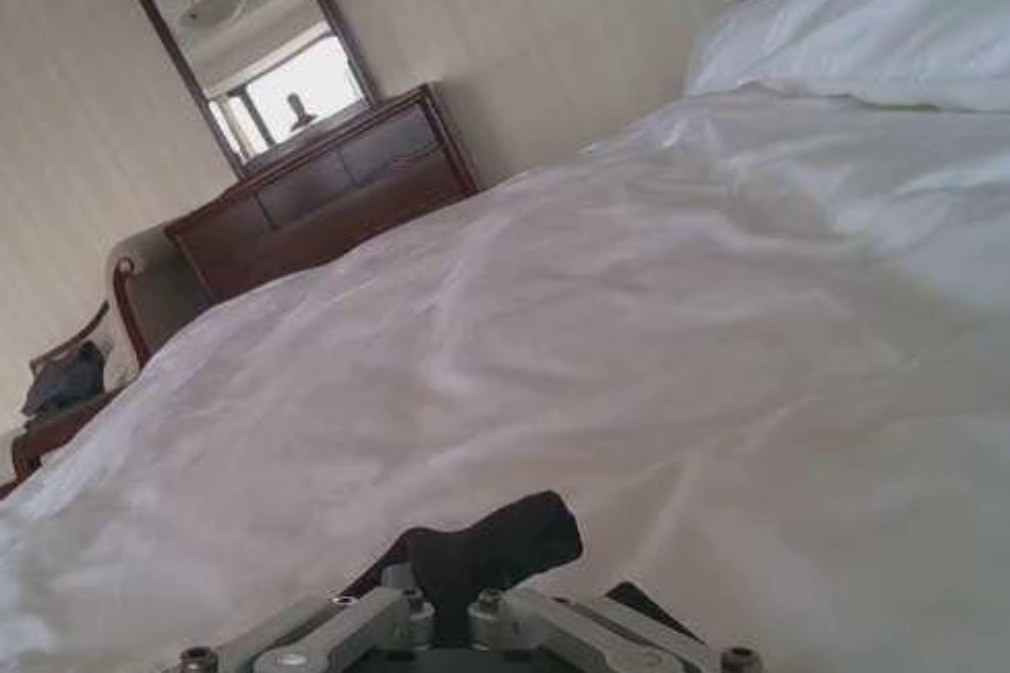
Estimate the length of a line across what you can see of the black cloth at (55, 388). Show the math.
Physical size ≈ 40.2 cm
Edges: (23, 407), (104, 362)
Size in the image = √((104 − 23)² + (407 − 362)²) = 93 px
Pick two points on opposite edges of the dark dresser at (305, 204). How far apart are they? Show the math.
Physical size ≈ 110.9 cm
Edges: (188, 260), (450, 137)
Size in the image = √((450 − 188)² + (260 − 137)²) = 289 px
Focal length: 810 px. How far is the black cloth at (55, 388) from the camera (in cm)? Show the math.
Distance from the camera = focal length × physical size ÷ size in the image = 810 × 40.2 ÷ 93 = 350.1 cm
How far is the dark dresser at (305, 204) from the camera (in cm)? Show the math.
Distance from the camera = focal length × physical size ÷ size in the image = 810 × 110.9 ÷ 289 = 310.8 cm
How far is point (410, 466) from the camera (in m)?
0.496
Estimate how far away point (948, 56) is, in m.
0.595
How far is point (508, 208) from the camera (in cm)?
107.3
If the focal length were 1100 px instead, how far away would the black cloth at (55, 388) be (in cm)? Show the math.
Distance from the camera = focal length × physical size ÷ size in the image = 1100 × 40.2 ÷ 93 = 475.5 cm
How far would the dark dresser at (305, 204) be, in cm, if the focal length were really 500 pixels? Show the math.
Distance from the camera = focal length × physical size ÷ size in the image = 500 × 110.9 ÷ 289 = 191.9 cm
